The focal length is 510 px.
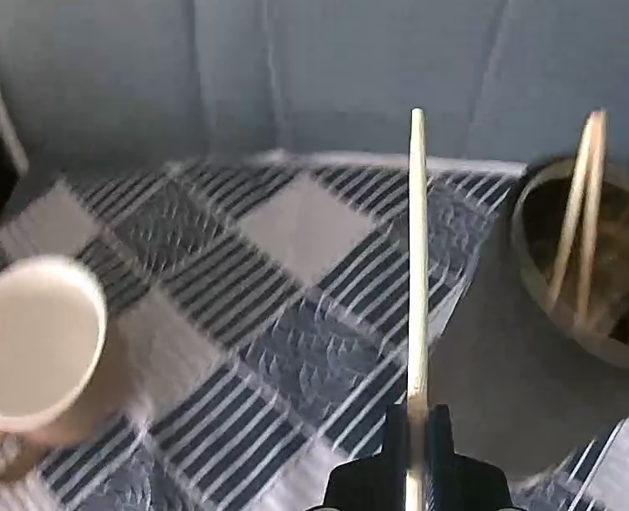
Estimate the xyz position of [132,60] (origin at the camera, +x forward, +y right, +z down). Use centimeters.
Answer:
(34.3, -13.8, -14.2)

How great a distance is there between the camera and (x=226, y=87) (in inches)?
14.39

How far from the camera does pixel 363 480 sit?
96 mm

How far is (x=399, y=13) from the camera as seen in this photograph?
12.24 inches

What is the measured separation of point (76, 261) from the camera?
36.3cm

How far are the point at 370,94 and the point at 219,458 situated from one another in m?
0.270

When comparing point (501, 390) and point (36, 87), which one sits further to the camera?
point (36, 87)

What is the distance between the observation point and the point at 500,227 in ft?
0.611

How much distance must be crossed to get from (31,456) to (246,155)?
0.922 feet

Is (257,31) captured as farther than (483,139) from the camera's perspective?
No

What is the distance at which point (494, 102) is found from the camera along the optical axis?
14.43 inches

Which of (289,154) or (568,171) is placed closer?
(568,171)

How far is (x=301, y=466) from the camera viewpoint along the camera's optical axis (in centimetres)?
28.1

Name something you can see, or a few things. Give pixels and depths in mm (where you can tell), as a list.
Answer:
- beige ceramic mug (35, 353): 270 mm
- single pale wooden chopstick (416, 269)
- blue-and-white checked quilted cloth (264, 286): 354 mm
- dark grey cylindrical utensil holder (615, 286): 210 mm

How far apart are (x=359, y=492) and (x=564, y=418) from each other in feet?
0.446

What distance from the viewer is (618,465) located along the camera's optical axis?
27.5 cm

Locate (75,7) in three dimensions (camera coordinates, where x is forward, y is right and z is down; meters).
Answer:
(0.303, -0.174, -0.172)

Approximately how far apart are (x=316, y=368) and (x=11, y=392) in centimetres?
19.0
